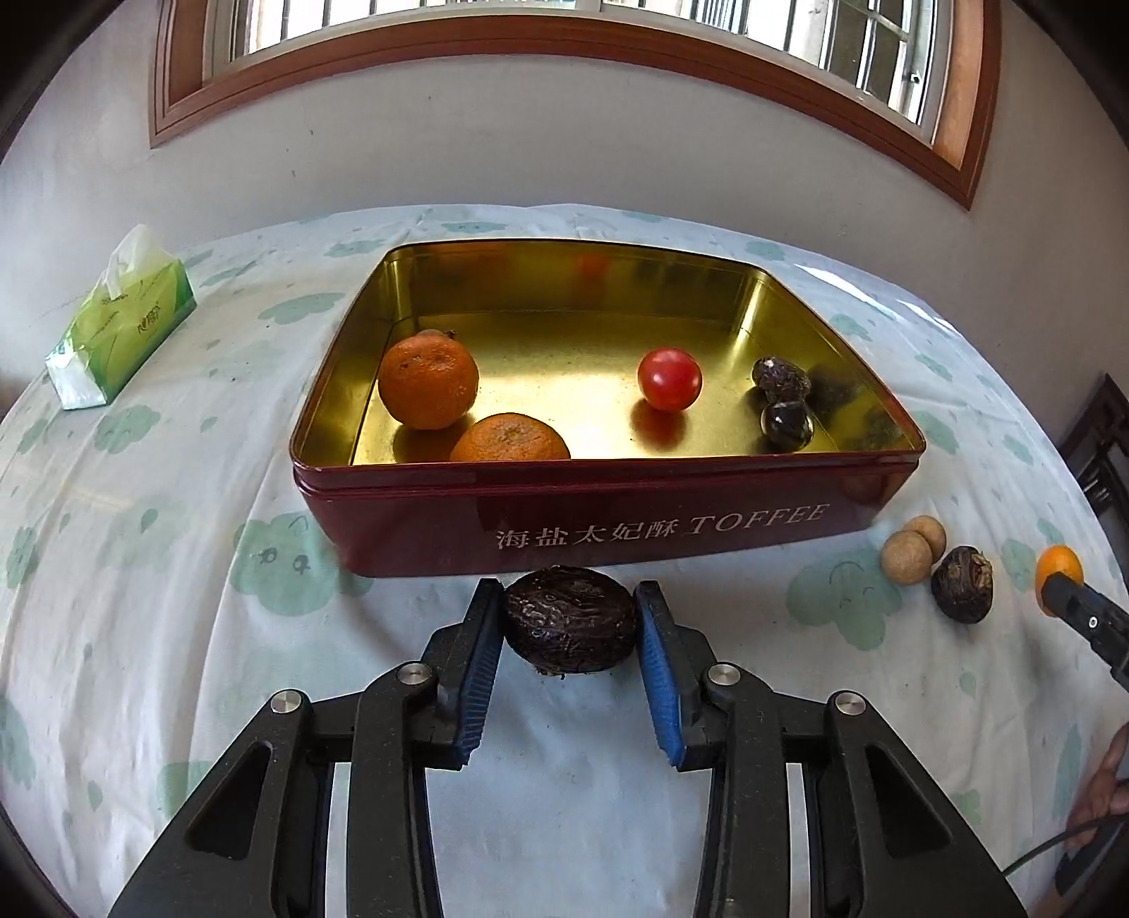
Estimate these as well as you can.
- Ranking the objects by how close they appear to the image's bottom edge, closest first, does the cherry tomato at (x=668, y=371) rank above the wrinkled dark fruit at (x=570, y=619)?
- no
- Someone faces the lens and wants the cherry tomato at (x=668, y=371). Starting from the orange at (x=429, y=377), which way should they reach, their left or right?
- left
- After the cherry tomato at (x=668, y=371) and the orange at (x=429, y=377) trade places, the orange at (x=429, y=377) ends up on which side of where it started in the image, left or right?
- right
